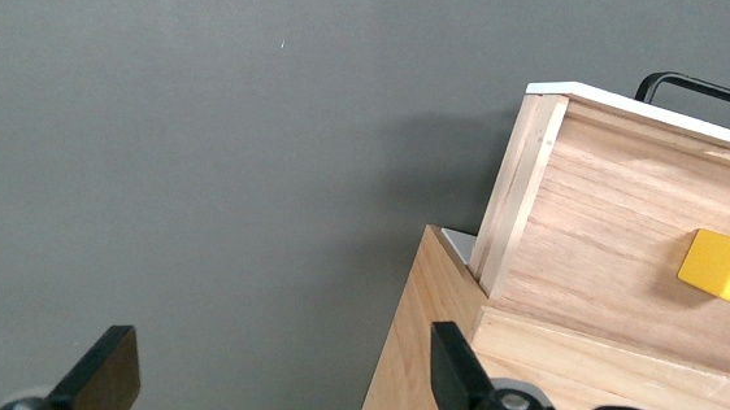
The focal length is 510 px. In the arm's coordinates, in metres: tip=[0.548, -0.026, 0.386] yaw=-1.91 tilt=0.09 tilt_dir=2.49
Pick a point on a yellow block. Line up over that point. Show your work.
Yellow block: at (705, 270)
Spot straight below the gripper: (318, 161)
Error right in the image ≈ 0.328 m
Error up in the image ≈ -0.075 m
Image right, in the arm's axes = (cos(yaw), sin(yaw)) = (cos(-1.91), sin(-1.91)) = (-0.333, -0.943)
Image up, in the arm's axes = (-sin(yaw), cos(yaw)) = (0.943, -0.333)
Move = error right × image right + error up × image up = 0.328 × (-0.333, -0.943) + (-0.075) × (0.943, -0.333) = (-0.180, -0.284) m
Target = tip + move = (0.548, -0.026) + (-0.180, -0.284) = (0.368, -0.310) m
Distance to move = √((-0.180)² + (-0.284)²) = 0.336 m
Lined up already (within 0.02 m)? 0.336 ≥ 0.02, so no
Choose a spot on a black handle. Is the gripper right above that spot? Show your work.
Black handle: at (647, 88)
Spot straight below the gripper: (318, 161)
Error right in the image ≈ 0.263 m
Error up in the image ≈ 0.078 m
Image right, in the arm's axes = (cos(yaw), sin(yaw)) = (cos(-1.91), sin(-1.91)) = (-0.333, -0.943)
Image up, in the arm's axes = (-sin(yaw), cos(yaw)) = (0.943, -0.333)
Move = error right × image right + error up × image up = 0.263 × (-0.333, -0.943) + 0.078 × (0.943, -0.333) = (-0.014, -0.274) m
Target = tip + move = (0.548, -0.026) + (-0.014, -0.274) = (0.534, -0.300) m
Distance to move = √((-0.014)² + (-0.274)²) = 0.274 m
Lined up (within 0.02 m)? 0.274 ≥ 0.02, so no
